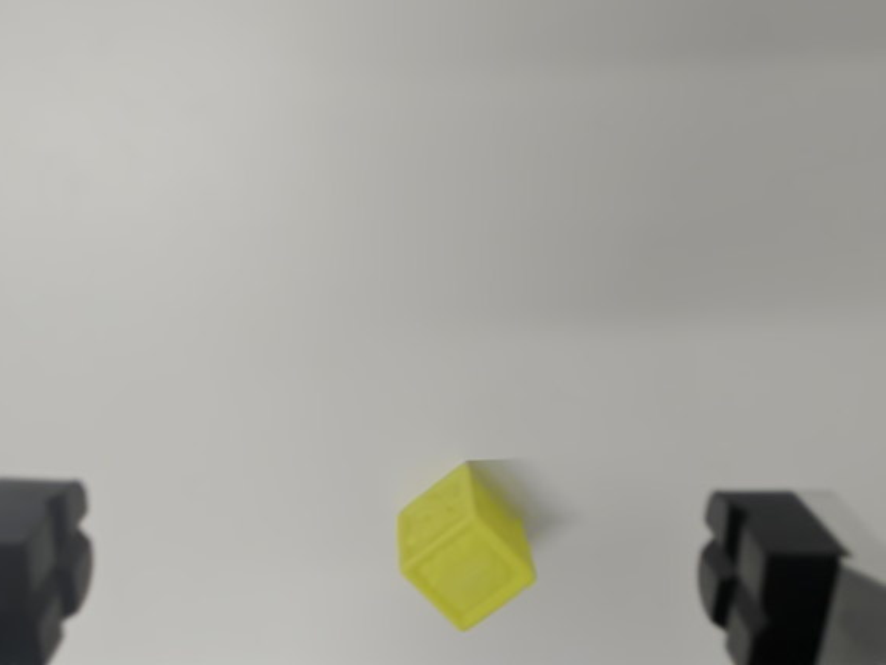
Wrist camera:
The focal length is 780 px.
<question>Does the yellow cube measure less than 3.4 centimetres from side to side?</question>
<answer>no</answer>
